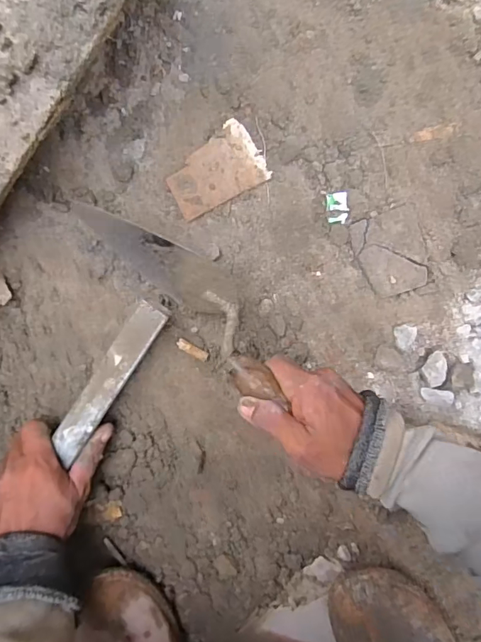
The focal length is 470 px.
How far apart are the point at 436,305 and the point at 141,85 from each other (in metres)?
0.356

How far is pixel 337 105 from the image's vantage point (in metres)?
0.435

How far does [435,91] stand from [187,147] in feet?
0.770

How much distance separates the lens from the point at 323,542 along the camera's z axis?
1.545 feet

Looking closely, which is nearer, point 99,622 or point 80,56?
point 80,56

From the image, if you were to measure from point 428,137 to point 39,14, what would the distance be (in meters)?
0.337

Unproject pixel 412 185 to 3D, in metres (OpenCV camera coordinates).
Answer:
(0.160, -0.127, 0.433)

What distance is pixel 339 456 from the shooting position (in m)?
0.355

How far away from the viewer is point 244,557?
1.586ft

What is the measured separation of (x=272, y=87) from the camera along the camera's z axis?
44.2 centimetres

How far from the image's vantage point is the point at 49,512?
413 millimetres

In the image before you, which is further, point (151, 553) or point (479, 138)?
point (151, 553)

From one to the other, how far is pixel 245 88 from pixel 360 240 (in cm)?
18.6

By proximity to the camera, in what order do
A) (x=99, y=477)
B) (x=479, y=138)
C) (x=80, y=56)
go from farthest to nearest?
(x=99, y=477), (x=479, y=138), (x=80, y=56)

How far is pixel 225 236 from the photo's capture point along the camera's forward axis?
46.3 cm

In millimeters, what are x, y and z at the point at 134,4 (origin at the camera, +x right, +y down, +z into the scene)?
(-101, -301, 427)

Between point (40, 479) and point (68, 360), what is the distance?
0.112 meters

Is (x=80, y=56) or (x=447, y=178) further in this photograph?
(x=447, y=178)

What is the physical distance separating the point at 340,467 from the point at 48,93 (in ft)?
1.158

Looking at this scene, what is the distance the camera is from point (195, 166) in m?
0.452

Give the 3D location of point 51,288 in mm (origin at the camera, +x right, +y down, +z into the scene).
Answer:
(-181, -31, 443)

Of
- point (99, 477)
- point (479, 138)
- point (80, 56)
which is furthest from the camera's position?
point (99, 477)

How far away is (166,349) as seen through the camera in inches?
17.92
